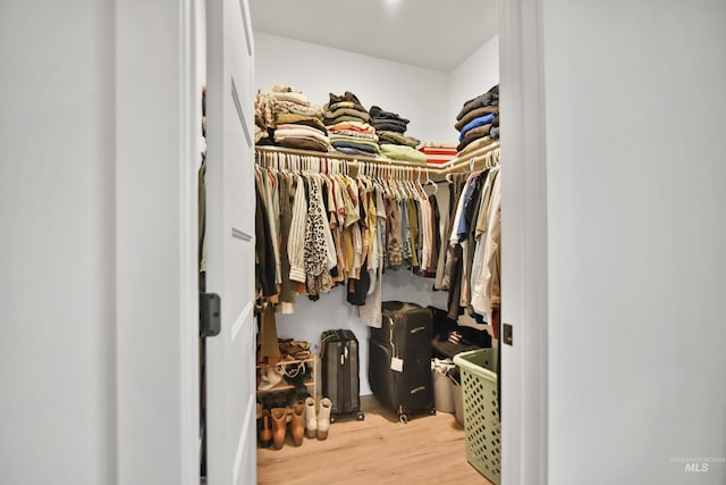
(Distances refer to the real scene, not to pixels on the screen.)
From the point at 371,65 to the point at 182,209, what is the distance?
8.78 ft

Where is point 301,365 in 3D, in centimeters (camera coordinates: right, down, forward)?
(-44, 87, 224)

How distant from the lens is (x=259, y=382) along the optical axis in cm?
206

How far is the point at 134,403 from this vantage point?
462 mm

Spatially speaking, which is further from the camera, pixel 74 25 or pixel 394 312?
pixel 394 312

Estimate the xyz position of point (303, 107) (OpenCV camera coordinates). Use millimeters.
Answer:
(-418, -948, 2232)

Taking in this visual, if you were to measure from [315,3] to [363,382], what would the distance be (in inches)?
110

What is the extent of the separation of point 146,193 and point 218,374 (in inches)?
13.5

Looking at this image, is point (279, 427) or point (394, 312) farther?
point (394, 312)

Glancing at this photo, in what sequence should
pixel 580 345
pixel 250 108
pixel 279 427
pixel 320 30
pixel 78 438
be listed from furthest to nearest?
pixel 320 30 > pixel 279 427 > pixel 250 108 > pixel 580 345 > pixel 78 438

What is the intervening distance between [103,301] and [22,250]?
4.8 inches

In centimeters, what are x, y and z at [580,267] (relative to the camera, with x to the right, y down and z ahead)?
(56, 6, 82)

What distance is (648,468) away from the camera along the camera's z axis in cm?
88

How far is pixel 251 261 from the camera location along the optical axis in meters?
1.13

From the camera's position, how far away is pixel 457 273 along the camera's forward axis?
2.10 meters

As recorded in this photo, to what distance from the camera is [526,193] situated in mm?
826

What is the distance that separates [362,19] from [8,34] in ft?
7.37

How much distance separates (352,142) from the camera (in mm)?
2348

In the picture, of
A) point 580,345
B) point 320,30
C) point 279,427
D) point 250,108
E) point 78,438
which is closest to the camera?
point 78,438

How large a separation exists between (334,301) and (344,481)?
1213 mm

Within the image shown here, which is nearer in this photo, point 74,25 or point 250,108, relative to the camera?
point 74,25

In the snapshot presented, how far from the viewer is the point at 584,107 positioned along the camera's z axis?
32.8 inches

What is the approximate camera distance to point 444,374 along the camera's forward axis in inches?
92.2
